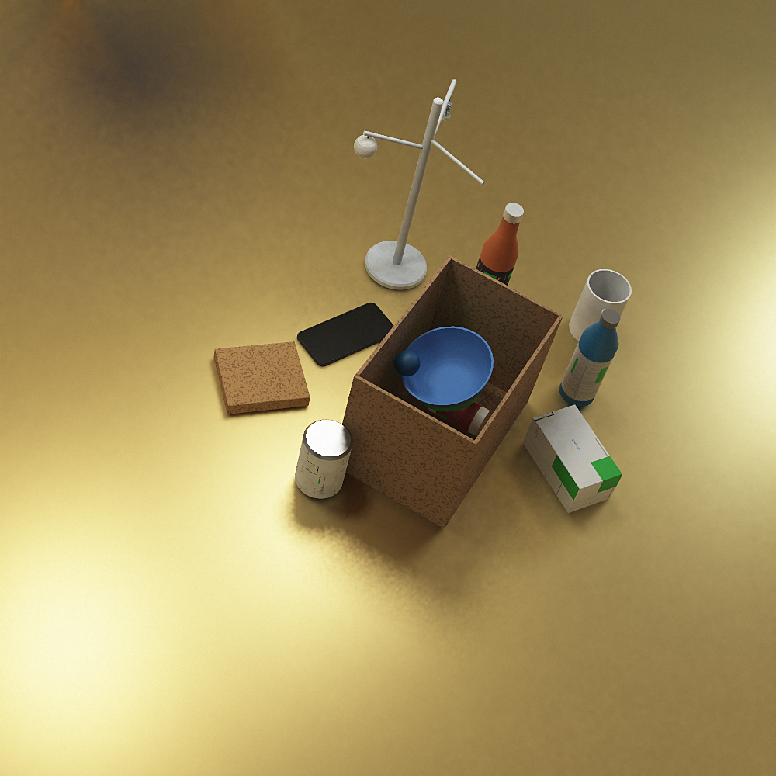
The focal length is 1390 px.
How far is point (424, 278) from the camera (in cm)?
242.9
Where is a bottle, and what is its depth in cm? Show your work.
Pixel: (590, 360)
Opposite edges: (575, 349), (609, 365)
Apparent size = √((609 − 575)² + (365 − 349)²) = 38 px
Physical size ≈ 5.9 cm
Distance = focal length × physical size / apparent size = 1390 × 5.9 / 38 = 215.8 cm
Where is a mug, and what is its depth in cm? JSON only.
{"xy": [599, 299], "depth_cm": 231.3}
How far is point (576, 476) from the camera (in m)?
2.132
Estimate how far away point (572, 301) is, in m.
2.456
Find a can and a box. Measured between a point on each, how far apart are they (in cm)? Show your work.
Can: at (323, 459), depth ≈ 202.4 cm
Box: at (572, 458), depth ≈ 215.3 cm
Offset in the image plane ≈ 37.9 cm
Depth offset = 215.3 − 202.4 = 12.9 cm
Distance = √(offset in the image plane² + depth offset²) = √(37.9² + 12.9²) = 40.0 cm
